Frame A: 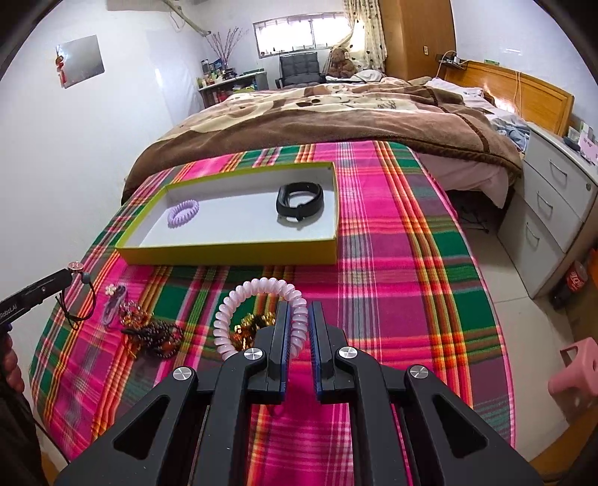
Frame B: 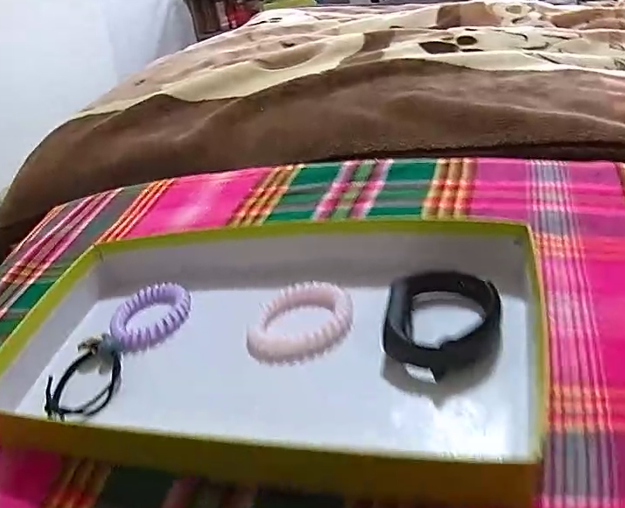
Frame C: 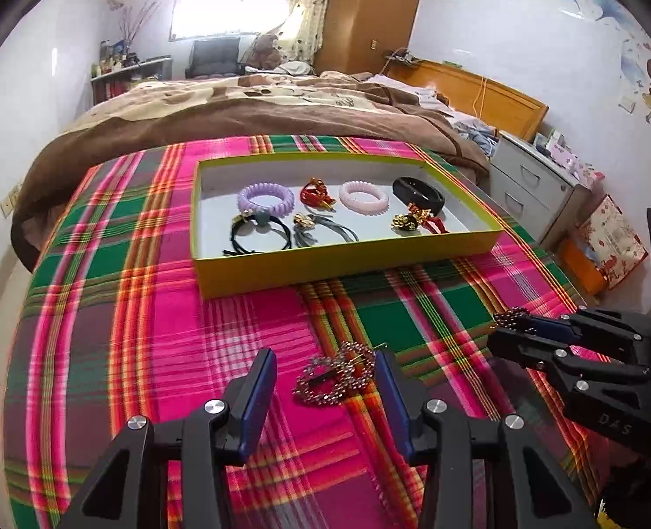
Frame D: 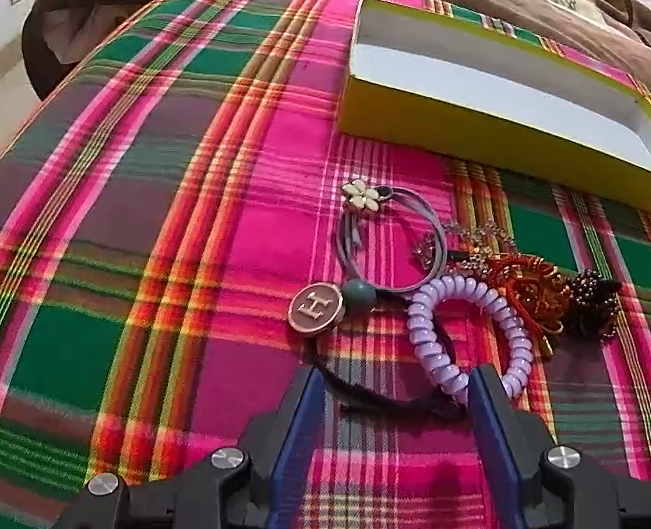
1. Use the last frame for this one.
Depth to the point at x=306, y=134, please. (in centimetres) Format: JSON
{"value_cm": 21.9}
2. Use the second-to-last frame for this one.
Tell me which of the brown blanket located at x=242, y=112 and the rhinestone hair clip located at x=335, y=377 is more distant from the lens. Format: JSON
{"value": "brown blanket"}
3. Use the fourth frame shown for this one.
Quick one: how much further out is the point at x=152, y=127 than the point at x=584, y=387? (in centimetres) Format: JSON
{"value_cm": 5.4}
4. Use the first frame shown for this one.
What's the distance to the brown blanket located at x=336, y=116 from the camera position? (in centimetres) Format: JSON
{"value_cm": 76.2}
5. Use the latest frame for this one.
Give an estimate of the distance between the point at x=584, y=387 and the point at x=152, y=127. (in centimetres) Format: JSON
{"value_cm": 24.0}
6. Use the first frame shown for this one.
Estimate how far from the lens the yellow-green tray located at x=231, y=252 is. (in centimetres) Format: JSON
{"value_cm": 21.0}
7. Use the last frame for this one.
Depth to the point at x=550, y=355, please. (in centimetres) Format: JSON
{"value_cm": 15.6}
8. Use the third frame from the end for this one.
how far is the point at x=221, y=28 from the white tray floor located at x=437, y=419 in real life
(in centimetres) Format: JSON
{"value_cm": 287.6}
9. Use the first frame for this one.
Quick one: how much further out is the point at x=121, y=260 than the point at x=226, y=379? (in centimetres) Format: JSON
{"value_cm": 20.5}
